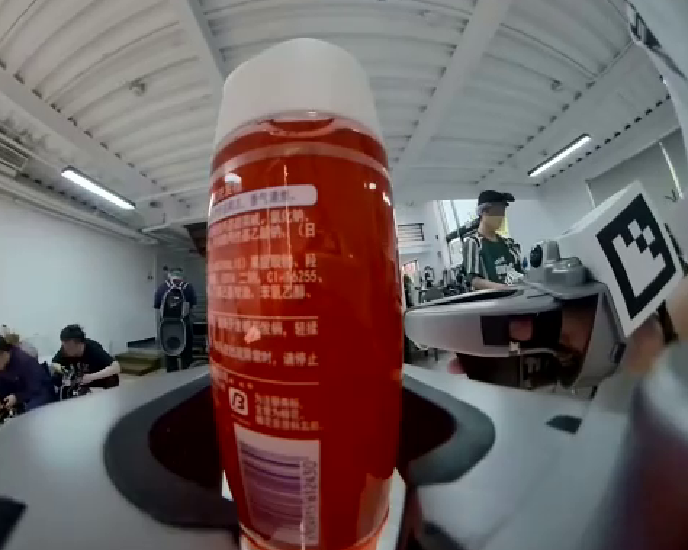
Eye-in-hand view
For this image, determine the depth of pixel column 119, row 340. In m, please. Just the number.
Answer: 2.776
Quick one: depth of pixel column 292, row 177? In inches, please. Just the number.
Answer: 2.1
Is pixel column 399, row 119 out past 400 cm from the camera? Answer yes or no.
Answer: No.
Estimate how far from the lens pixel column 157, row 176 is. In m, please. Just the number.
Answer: 2.135
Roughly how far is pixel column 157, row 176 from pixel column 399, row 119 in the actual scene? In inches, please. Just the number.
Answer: 125.1
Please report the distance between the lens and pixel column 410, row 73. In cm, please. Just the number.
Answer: 146.7
